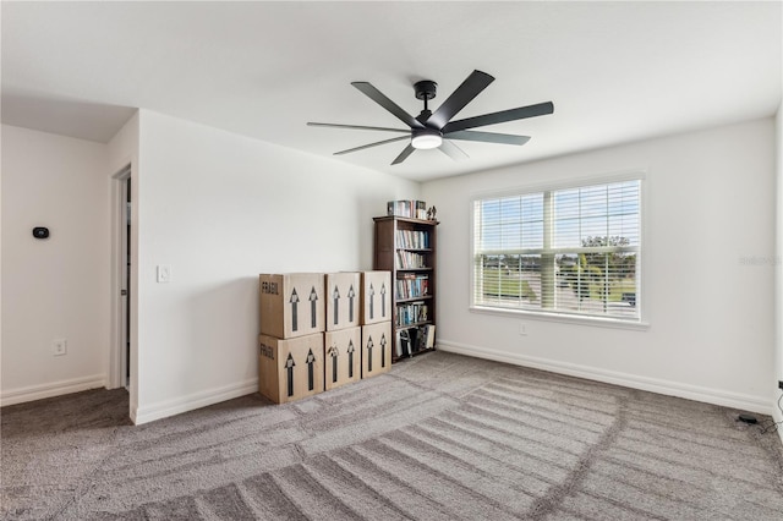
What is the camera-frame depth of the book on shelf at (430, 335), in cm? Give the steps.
Edges: (430, 324), (429, 348)
Physical span parallel to the image plane ≈ 32.0 cm
Apparent span = √((430 - 429)² + (348 - 324)²) = 24 px
Focal length ≈ 360 px
Distance from the camera = focal length × physical span / apparent span = 360 × 32.0 / 24 = 480.0 cm
